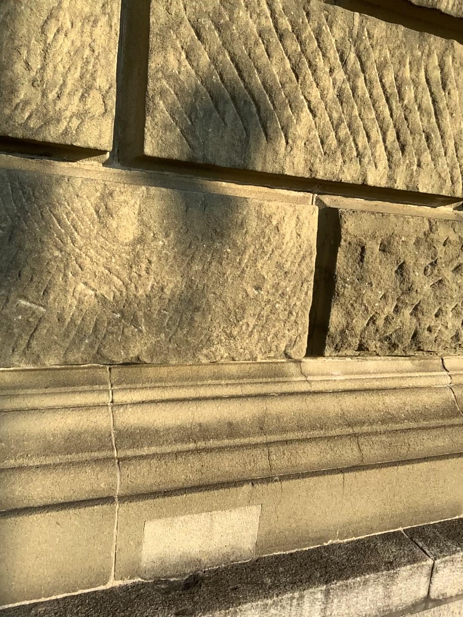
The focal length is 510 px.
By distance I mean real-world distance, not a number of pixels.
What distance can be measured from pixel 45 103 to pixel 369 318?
106 cm

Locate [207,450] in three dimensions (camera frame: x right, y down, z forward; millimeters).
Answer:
(-60, 388, 1336)

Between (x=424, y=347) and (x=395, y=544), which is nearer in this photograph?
(x=395, y=544)

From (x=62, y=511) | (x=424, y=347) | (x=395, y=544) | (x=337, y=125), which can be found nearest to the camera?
(x=62, y=511)

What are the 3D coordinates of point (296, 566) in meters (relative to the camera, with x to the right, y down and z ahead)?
(0.18, 0.70, 1.36)

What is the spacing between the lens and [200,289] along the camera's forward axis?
133 cm

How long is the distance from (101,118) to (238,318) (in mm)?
601

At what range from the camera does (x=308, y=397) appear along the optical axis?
1558mm

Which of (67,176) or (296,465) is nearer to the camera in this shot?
(67,176)

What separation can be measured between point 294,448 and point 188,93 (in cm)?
96

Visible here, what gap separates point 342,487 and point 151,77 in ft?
4.00

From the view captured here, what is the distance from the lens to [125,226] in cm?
123

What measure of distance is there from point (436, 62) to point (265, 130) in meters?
0.60

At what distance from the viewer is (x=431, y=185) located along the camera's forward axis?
156 cm

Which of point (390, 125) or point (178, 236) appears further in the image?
point (390, 125)

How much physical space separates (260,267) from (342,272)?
0.87ft

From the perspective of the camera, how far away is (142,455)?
4.16 ft

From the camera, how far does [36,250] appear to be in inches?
45.4

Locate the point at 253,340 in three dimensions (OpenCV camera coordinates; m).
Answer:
(0.06, 0.10, 1.41)

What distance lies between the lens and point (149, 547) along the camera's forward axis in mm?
1285

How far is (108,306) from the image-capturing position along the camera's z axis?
48.8 inches

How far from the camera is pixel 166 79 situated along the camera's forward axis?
1190 millimetres

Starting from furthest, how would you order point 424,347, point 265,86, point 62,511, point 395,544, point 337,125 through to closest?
point 424,347, point 395,544, point 337,125, point 265,86, point 62,511
